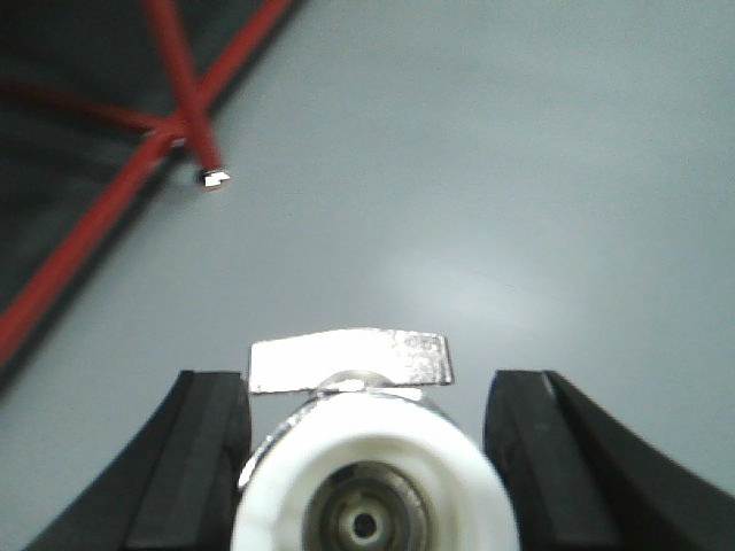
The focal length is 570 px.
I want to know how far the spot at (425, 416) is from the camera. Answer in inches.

The camera is 4.2 in from the spot at (425, 416).

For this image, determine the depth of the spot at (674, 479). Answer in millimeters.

I'd estimate 90 mm.

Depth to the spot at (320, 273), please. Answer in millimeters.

It's 1381 mm away.

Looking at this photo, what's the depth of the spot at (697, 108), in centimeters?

158.5 cm.

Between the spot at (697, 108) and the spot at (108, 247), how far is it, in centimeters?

Estimated: 162.2 cm.

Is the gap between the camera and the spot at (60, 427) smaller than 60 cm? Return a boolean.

False

